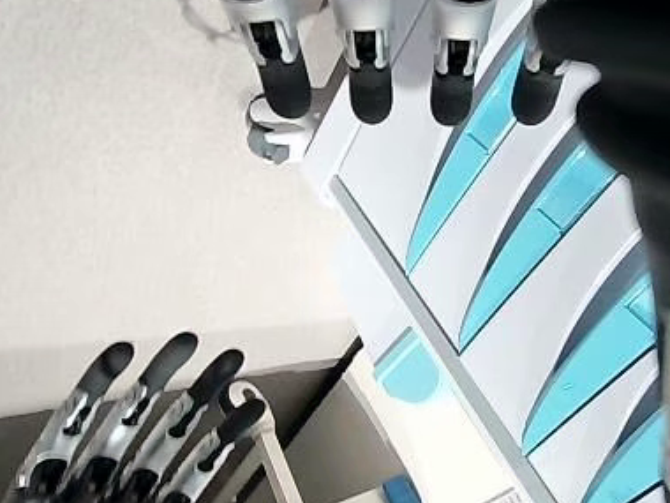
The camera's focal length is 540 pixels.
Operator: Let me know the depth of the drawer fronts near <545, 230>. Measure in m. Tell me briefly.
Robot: It's 0.490 m away.
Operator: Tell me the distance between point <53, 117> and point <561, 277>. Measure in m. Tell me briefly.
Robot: My estimate is 0.733 m.
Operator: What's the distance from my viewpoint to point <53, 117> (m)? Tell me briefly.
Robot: I'd say 0.835 m.
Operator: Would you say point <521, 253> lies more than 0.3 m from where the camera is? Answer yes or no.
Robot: Yes.
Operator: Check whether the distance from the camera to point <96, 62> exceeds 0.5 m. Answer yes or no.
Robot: Yes.
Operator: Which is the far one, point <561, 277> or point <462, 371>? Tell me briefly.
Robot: Point <462, 371>, I'd say.
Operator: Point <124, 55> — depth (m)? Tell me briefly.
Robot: Somewhere near 0.821 m.
